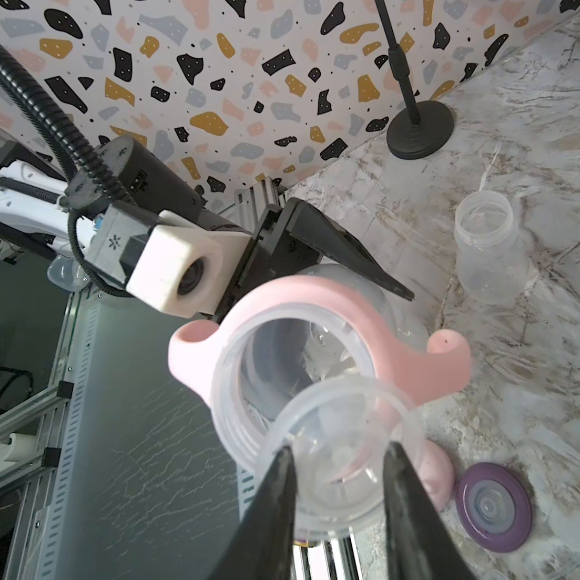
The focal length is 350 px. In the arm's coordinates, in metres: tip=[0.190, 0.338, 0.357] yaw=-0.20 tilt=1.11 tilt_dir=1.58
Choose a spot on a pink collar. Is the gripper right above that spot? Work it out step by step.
Pink collar: pixel (335, 299)
Where the gripper would land: (345, 465)
Offset right in the picture ≈ -0.001 m
Offset up in the picture ≈ 0.045 m
Picture right, in the arm's axes = (cos(yaw), sin(yaw)) = (cos(-0.20), sin(-0.20)) = (0.980, -0.199)
Picture up, in the arm's axes = (-sin(yaw), cos(yaw)) = (0.199, 0.980)
Move = offset right × picture right + offset up × picture up = -0.001 × (0.980, -0.199) + 0.045 × (0.199, 0.980) = (0.008, 0.044) m
Target = tip + move = (0.190, 0.338) + (0.008, 0.044) = (0.198, 0.382) m
Length of the move = √(0.008² + 0.044²) = 0.045 m
Lined up (within 0.02 m)? 0.045 ≥ 0.02, so no
